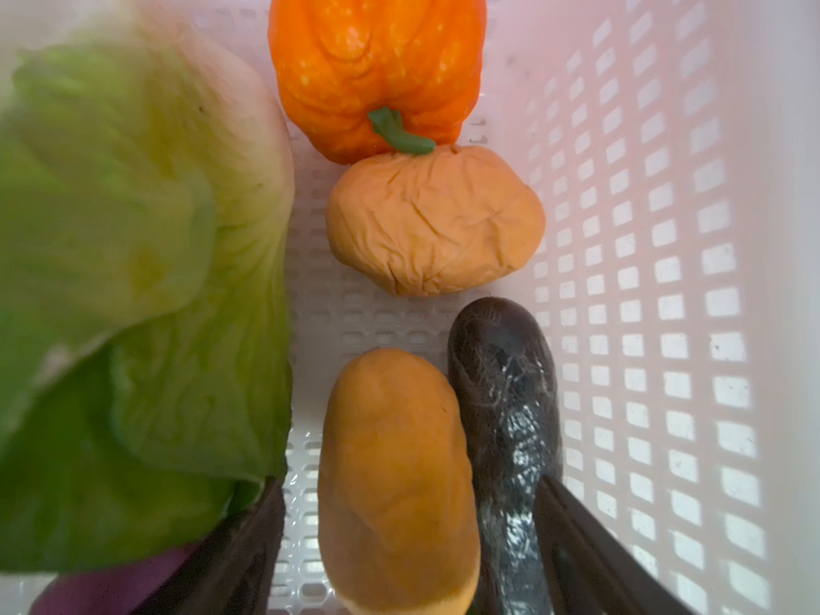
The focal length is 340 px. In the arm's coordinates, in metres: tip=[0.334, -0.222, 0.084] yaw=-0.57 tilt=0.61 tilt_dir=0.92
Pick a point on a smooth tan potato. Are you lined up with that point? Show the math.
Smooth tan potato: pixel (395, 479)
Spot straight below the gripper: (403, 488)
Gap right in the picture ≈ -0.002 m
Gap up in the picture ≈ 0.002 m
Picture right, in the arm's axes = (cos(yaw), sin(yaw)) = (cos(-0.57), sin(-0.57)) = (0.842, -0.540)
Picture up, in the arm's axes = (-sin(yaw), cos(yaw)) = (0.540, 0.842)
Move = gap right × picture right + gap up × picture up = -0.002 × (0.842, -0.540) + 0.002 × (0.540, 0.842) = (-0.001, 0.003) m
Goal = tip + move = (0.334, -0.222) + (-0.001, 0.003) = (0.333, -0.219) m
Length of the move = √((-0.001)² + 0.003²) = 0.003 m
Lined up (within 0.02 m)? 0.003 < 0.02, so yes
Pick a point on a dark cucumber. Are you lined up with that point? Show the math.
Dark cucumber: pixel (504, 393)
Spot straight below the gripper: (403, 488)
Gap right in the picture ≈ 0.038 m
Gap up in the picture ≈ 0.023 m
Picture right, in the arm's axes = (cos(yaw), sin(yaw)) = (cos(-0.57), sin(-0.57)) = (0.842, -0.540)
Picture up, in the arm's axes = (-sin(yaw), cos(yaw)) = (0.540, 0.842)
Move = gap right × picture right + gap up × picture up = 0.038 × (0.842, -0.540) + 0.023 × (0.540, 0.842) = (0.044, -0.001) m
Goal = tip + move = (0.334, -0.222) + (0.044, -0.001) = (0.378, -0.223) m
Length of the move = √(0.044² + (-0.001)²) = 0.044 m
Lined up (within 0.02 m)? 0.044 ≥ 0.02, so no
